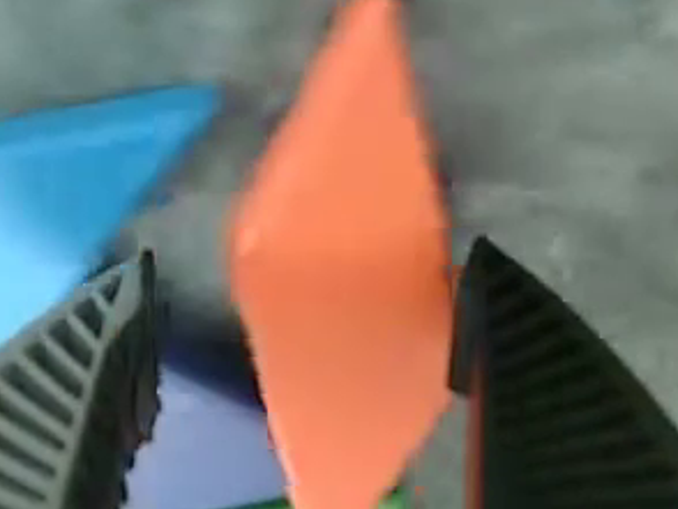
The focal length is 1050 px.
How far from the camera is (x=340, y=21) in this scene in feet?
0.387

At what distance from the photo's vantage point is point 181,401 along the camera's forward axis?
0.429 ft

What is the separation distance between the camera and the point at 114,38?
11.7cm

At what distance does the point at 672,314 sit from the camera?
14.3 cm

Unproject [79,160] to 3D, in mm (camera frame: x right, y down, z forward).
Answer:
(-28, -10, 113)

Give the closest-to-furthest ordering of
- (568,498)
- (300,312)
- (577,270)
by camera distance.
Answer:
(568,498) → (300,312) → (577,270)

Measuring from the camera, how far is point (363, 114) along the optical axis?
0.108 m

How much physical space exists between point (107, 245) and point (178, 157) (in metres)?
0.014

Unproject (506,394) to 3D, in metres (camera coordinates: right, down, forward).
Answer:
(0.015, 0.013, 0.100)

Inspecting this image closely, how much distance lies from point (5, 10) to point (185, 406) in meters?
0.053

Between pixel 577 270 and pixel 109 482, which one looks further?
pixel 577 270

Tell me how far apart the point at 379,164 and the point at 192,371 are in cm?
3.8

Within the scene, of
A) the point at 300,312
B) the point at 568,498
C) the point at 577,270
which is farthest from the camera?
the point at 577,270

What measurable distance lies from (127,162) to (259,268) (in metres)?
0.019

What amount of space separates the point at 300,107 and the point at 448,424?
0.056 metres

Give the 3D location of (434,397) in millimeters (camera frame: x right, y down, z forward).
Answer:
(11, 17, 130)

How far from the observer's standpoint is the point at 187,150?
0.410 ft

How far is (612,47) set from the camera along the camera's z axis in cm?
12.2

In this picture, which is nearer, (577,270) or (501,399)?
(501,399)

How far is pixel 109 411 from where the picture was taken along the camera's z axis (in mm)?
102

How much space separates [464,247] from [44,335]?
5.6 centimetres

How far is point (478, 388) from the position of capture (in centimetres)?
10.2

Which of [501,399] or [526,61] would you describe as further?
[526,61]
